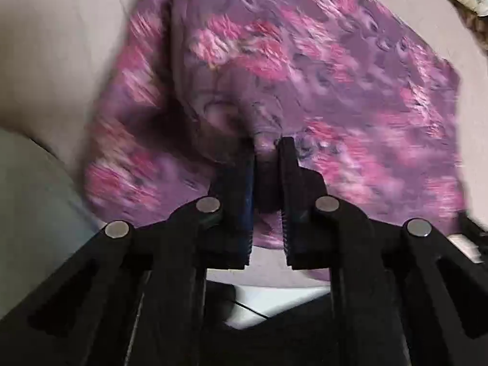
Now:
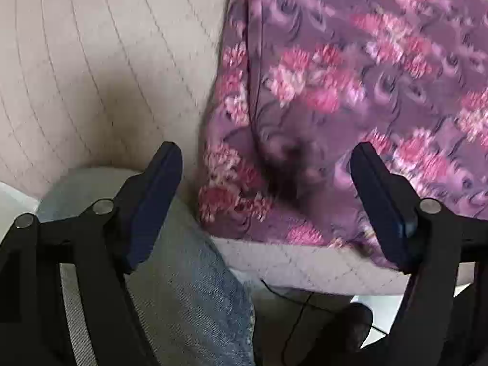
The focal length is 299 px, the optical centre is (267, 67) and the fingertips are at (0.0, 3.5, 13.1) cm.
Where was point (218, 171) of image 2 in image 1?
[110, 152]
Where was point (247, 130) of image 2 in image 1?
[149, 111]
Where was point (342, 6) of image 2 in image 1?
out of view
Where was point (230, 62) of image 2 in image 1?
[138, 33]
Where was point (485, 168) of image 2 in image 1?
[384, 181]
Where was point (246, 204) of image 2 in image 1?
[137, 192]
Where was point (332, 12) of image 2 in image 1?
out of view
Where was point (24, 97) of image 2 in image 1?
out of view
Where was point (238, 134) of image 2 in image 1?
[137, 116]
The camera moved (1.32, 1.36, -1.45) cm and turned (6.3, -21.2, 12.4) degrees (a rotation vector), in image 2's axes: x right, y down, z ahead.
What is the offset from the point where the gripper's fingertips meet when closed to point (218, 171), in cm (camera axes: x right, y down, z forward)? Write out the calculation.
Same point in image 1: (110, 152)
Lens distortion: too large to triangulate
Depth by eye ≈ 17.3 cm
Right of the camera ≈ -3.0 cm
Down from the camera ≈ 6.3 cm
Offset = (right, down, depth) − fingertips = (-3.0, 6.3, 17.3) − (0.0, 3.5, 13.1) = (-3.0, 2.8, 4.2) cm
Between the fingers? no
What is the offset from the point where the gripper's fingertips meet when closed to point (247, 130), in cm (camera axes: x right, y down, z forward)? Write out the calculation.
Same point in image 1: (149, 111)
Lens distortion: too large to triangulate
Depth by eye ≈ 19.0 cm
Right of the camera = (x − centre x) × depth / focal length = (247 − 267) × 19.0 / 299 = -1.3 cm
Down from the camera = (y − centre y) × depth / focal length = (130 − 67) × 19.0 / 299 = 4.0 cm
Offset = (right, down, depth) − fingertips = (-1.3, 4.0, 19.0) − (0.0, 3.5, 13.1) = (-1.3, 0.5, 5.9) cm
Between the fingers? no
